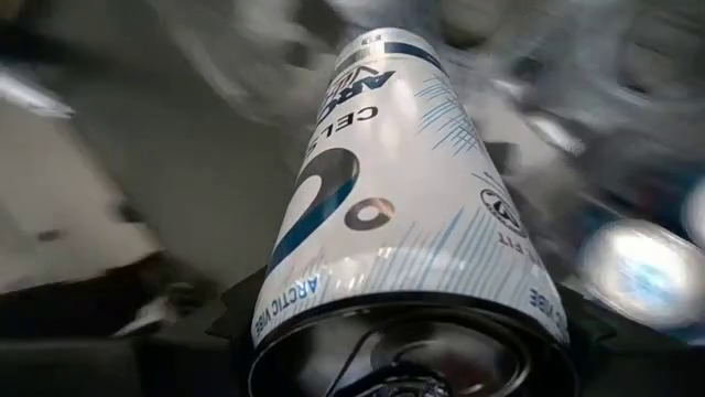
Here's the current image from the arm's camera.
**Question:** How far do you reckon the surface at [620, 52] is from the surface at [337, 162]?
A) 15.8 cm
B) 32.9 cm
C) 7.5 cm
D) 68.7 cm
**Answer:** B)

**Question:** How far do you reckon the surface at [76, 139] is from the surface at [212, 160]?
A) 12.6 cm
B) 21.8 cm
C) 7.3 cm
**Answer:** B)

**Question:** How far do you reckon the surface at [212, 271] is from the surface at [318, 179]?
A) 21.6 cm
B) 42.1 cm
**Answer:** B)

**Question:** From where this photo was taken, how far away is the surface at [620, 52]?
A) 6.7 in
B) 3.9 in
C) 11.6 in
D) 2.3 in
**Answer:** C)

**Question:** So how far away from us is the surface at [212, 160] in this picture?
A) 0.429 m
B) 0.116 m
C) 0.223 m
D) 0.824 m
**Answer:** A)

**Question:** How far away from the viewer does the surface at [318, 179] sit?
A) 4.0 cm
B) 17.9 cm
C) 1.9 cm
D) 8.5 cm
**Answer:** D)

